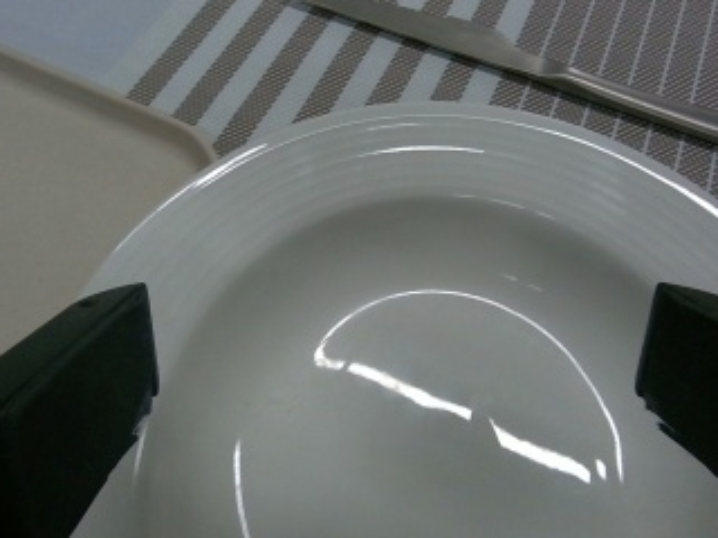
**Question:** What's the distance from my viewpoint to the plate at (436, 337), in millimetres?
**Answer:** roughly 153 mm

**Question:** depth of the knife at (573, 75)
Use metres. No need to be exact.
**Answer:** roughly 0.20 m

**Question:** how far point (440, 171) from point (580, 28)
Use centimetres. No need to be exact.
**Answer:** roughly 13 cm

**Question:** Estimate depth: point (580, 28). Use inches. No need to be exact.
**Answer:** roughly 9 in

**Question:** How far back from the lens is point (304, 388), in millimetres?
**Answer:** roughly 145 mm

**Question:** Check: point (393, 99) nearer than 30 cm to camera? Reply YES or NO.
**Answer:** YES

